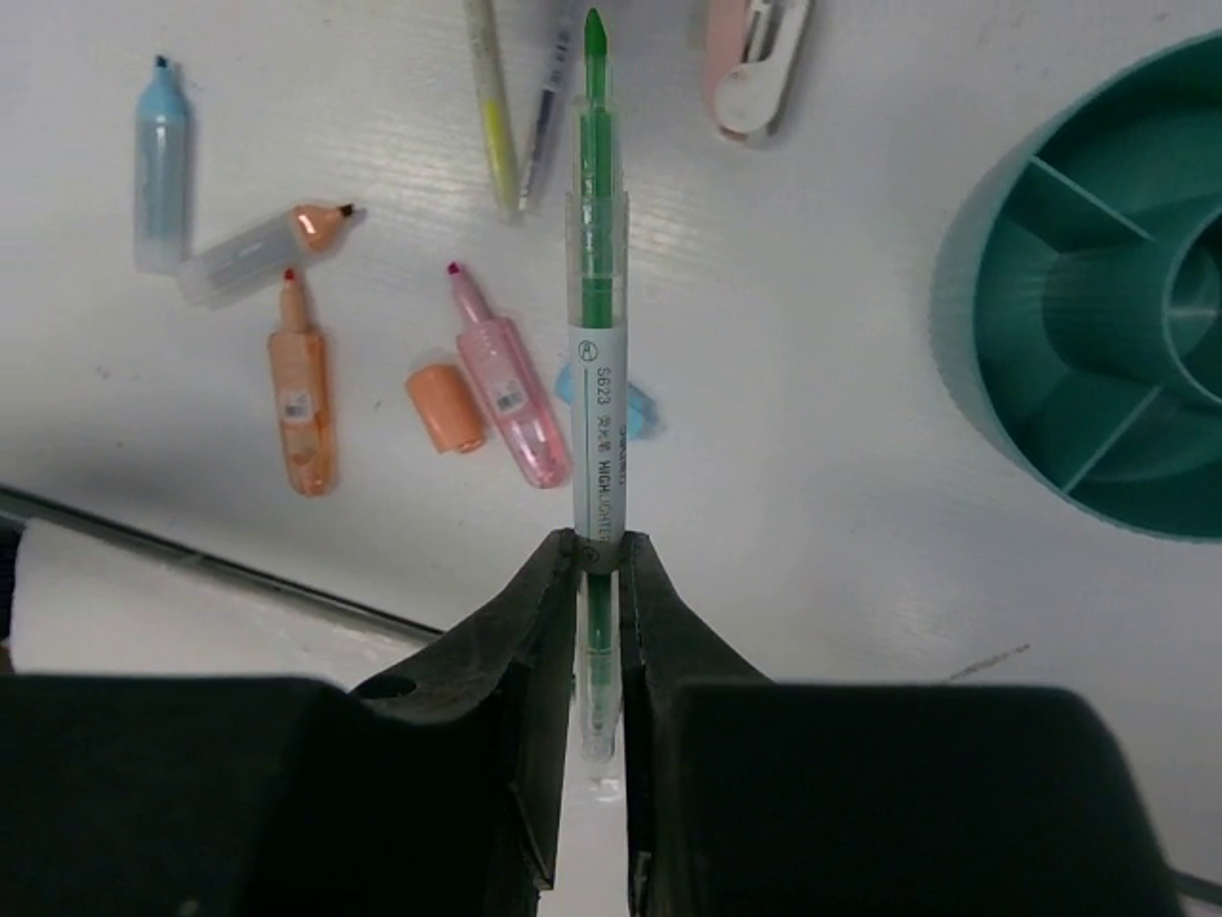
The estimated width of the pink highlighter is 3 centimetres.
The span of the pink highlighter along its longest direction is 12 centimetres.
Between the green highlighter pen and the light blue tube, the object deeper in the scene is the light blue tube.
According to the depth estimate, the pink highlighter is 35 centimetres from the camera.
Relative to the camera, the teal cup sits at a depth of 23 centimetres.
